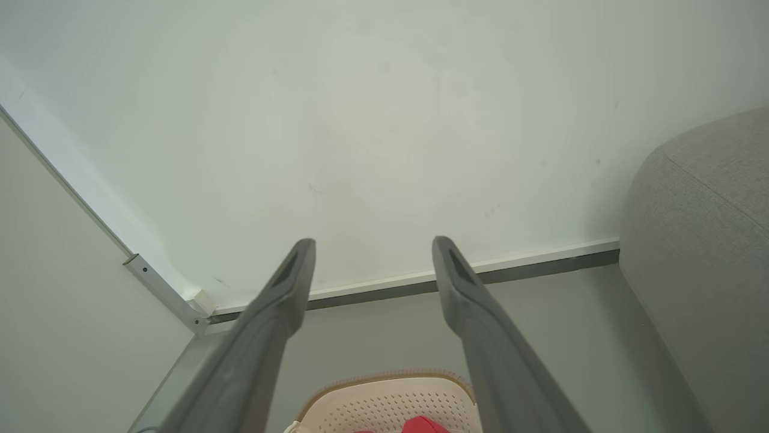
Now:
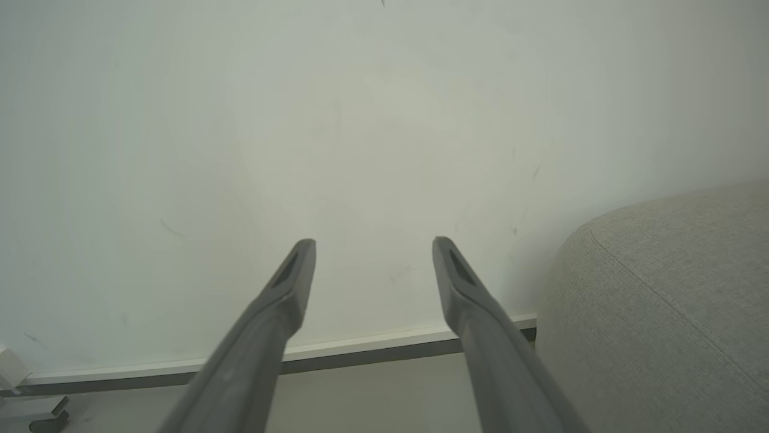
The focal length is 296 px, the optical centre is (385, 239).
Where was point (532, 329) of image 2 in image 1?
[616, 251]
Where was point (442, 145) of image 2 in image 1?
[528, 95]
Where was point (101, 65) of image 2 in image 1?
[272, 74]
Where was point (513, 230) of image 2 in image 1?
[595, 161]
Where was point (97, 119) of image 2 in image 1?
[269, 113]
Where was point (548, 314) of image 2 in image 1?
[628, 226]
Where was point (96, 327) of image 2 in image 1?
[265, 267]
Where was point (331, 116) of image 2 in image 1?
[436, 85]
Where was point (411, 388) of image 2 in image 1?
[506, 302]
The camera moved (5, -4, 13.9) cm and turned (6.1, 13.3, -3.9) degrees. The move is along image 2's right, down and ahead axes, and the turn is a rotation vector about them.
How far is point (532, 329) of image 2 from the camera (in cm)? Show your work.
Same point in image 1: (616, 251)
Lens distortion: small
Without the rotation = (616, 251) rotated by (-6.1, -13.3, 3.9) degrees = (521, 291)
Shift in y = 291 − 329 = -38 px
Pixels from centre = 291 − 239 = 52 px
Depth = (focal length × move down − pixels from centre × move ahead) / shift = (296 × (-4) − 52 × 13.9) / (-38) = (-1184 − 722.8) / (-38) = -1906.8 / (-38) = 50.2 cm
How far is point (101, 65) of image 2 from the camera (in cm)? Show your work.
Same point in image 1: (272, 74)
Lens distortion: too large to triangulate
Depth ≈ 33.8 cm
